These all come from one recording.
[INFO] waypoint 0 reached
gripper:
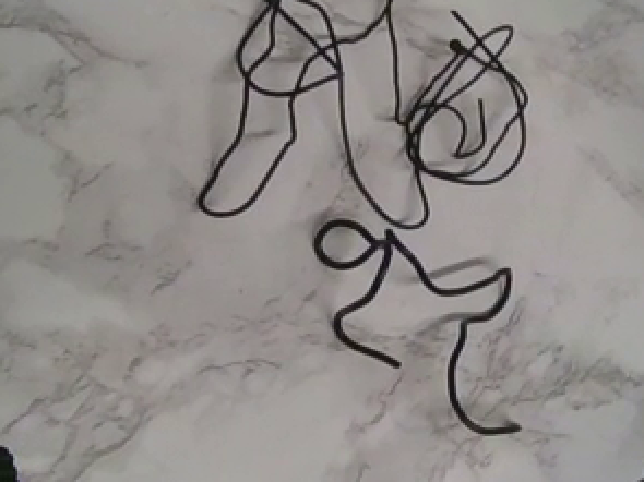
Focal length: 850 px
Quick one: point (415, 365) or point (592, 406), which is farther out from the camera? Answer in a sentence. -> Of point (592, 406) and point (415, 365), the more remote from the camera is point (592, 406).
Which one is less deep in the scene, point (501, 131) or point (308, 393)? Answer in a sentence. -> Depth-wise, of point (501, 131) and point (308, 393), the nearer is point (308, 393).
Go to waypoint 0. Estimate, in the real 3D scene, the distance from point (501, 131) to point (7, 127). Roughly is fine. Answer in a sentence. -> The distance of point (501, 131) from point (7, 127) is about 21 cm.
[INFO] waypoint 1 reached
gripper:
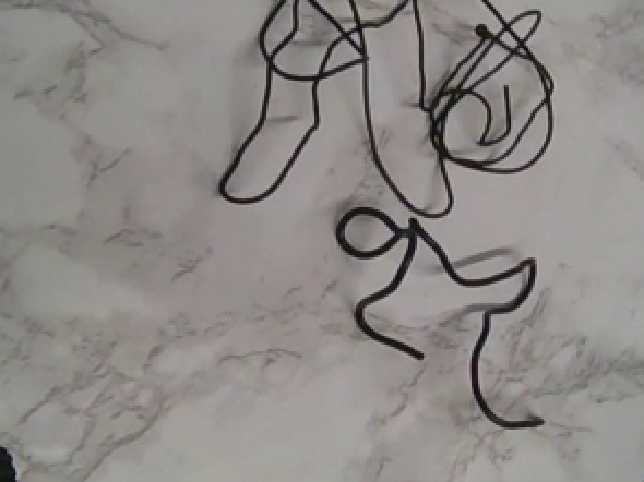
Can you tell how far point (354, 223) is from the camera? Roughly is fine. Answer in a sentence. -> The z-distance from the camera to point (354, 223) is 31 cm.
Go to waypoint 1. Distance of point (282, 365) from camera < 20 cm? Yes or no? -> no
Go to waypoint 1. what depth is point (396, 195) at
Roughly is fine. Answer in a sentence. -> The scene depth at point (396, 195) is 32 cm.
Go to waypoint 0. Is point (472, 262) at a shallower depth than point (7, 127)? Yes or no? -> no
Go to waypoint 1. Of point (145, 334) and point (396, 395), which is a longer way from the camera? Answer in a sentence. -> Of the two, point (145, 334) and point (396, 395), the farther is point (396, 395).
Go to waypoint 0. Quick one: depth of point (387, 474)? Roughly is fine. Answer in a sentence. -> Measured from the camera, point (387, 474) is 31 cm away.
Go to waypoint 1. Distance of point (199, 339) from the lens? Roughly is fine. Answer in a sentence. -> Seen from the camera, point (199, 339) lies at a depth of 26 cm.
